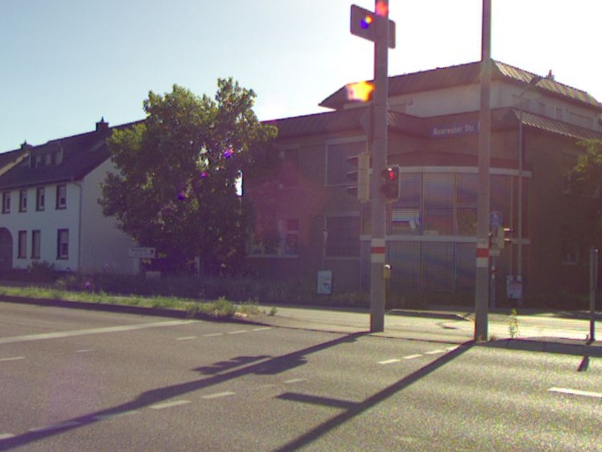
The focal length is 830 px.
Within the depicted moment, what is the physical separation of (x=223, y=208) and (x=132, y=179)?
6111 mm

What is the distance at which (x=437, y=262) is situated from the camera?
4222 cm

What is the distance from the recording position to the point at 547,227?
1840 inches

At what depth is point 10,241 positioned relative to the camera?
58.1 metres

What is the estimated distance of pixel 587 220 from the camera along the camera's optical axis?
43.7 meters

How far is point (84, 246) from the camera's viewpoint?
50008 millimetres

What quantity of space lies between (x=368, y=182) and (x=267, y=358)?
5.66 metres

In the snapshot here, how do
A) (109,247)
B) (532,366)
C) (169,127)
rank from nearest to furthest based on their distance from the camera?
(532,366) < (169,127) < (109,247)

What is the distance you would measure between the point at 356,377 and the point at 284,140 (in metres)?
38.7

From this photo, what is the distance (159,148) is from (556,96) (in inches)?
951

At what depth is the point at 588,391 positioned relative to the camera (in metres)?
9.33

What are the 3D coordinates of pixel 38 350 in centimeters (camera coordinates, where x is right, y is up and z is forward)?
(-357, -165, 1094)

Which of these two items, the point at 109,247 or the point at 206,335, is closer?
the point at 206,335

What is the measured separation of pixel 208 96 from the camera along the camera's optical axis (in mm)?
46432

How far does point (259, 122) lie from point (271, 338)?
1274 inches

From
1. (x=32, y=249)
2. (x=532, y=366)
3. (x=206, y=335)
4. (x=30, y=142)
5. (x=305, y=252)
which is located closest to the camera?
(x=532, y=366)

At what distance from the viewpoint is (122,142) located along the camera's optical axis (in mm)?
45158

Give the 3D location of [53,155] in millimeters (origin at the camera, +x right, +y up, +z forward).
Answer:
(-17103, 4768, 55809)

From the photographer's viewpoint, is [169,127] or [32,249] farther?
[32,249]

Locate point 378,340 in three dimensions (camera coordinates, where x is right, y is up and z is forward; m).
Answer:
(1.14, -1.69, 13.36)

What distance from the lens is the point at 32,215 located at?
55.3 m

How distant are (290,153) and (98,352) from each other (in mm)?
37028

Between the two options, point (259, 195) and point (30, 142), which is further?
point (30, 142)
